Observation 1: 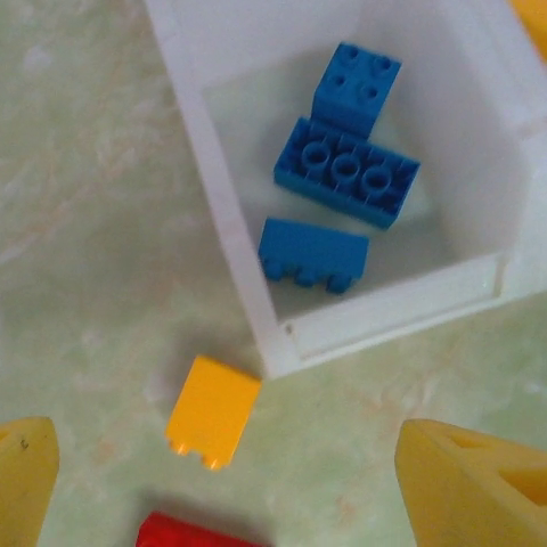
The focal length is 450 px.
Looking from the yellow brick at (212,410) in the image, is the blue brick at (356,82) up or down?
up

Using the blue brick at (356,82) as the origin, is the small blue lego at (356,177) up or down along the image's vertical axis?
down

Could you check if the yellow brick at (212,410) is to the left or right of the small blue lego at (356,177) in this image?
left

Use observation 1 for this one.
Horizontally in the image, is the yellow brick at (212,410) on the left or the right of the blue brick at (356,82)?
left

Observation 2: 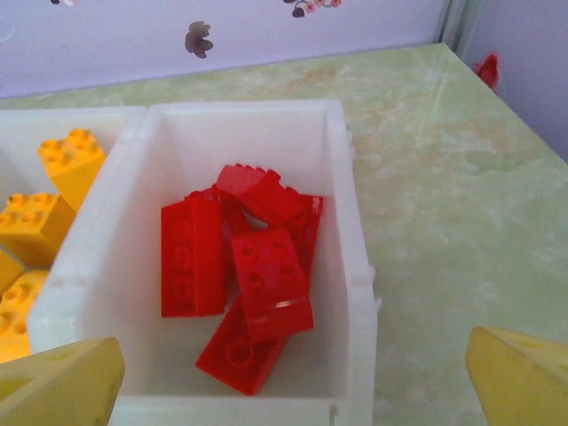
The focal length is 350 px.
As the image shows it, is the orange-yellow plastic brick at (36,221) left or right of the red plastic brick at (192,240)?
left

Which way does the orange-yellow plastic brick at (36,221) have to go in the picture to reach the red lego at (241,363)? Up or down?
down

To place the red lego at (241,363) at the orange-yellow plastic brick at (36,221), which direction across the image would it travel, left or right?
left

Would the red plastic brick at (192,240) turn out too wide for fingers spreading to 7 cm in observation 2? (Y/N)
N

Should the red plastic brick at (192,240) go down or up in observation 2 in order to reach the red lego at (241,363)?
down

